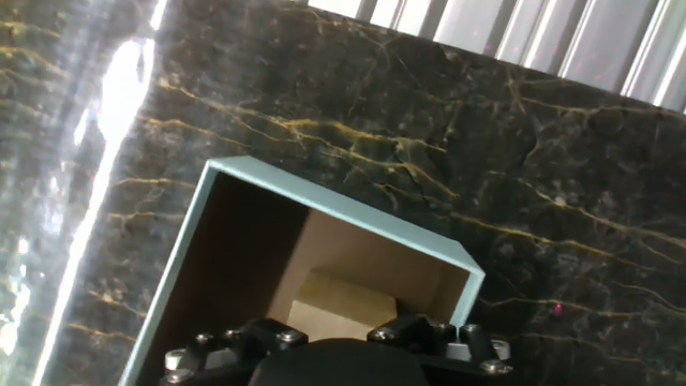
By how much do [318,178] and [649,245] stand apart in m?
0.21

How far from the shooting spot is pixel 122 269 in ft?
1.06

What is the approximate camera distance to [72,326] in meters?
0.33

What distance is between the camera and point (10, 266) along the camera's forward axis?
32.7cm

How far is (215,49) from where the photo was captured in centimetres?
30.5

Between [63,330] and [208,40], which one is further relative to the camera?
[63,330]

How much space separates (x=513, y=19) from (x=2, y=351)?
0.40 metres

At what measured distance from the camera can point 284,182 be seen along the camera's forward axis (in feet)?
0.87

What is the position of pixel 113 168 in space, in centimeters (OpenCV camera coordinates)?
(-15.2, -1.3, 31.6)

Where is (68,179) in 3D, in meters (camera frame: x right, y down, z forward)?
(-0.182, -0.006, 0.319)

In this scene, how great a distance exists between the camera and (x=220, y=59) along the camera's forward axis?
1.002 ft

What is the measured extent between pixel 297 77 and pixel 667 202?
0.24m

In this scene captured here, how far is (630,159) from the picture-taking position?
0.29 meters

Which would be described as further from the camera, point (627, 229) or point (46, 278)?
point (46, 278)

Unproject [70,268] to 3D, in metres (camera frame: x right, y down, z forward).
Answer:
(-0.184, 0.053, 0.324)

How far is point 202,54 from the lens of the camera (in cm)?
30.6

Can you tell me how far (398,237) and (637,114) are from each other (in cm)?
17.1

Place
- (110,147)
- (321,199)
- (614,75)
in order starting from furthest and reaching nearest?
(110,147)
(614,75)
(321,199)

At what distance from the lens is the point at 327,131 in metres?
0.30

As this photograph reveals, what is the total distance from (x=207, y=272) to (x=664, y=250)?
280mm

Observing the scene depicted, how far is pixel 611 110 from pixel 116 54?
12.13 inches

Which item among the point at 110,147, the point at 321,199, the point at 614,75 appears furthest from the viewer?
the point at 110,147
